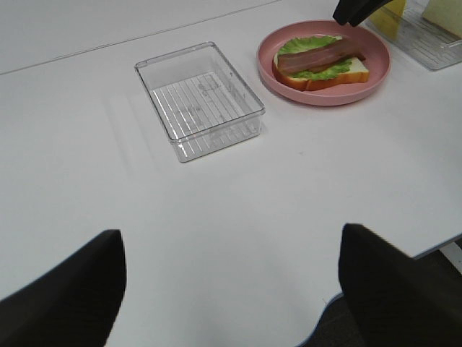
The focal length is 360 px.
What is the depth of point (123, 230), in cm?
41.2
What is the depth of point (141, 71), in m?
0.555
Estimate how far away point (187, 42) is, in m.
0.672
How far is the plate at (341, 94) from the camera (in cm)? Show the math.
True size: about 20.4 cm
Edge pixels: (258, 62), (390, 62)
Size in pixels = 390 - 258 = 132 px
Depth = focal length * true size / size in pixels = 360 * 20.4 / 132 = 55.6 cm
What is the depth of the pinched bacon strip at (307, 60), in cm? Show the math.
True size: about 13.2 cm
Edge pixels: (279, 68), (358, 48)
Size in pixels = sqrt((358 - 279)^2 + (68 - 48)^2) = 81 px
Depth = focal length * true size / size in pixels = 360 * 13.2 / 81 = 58.7 cm
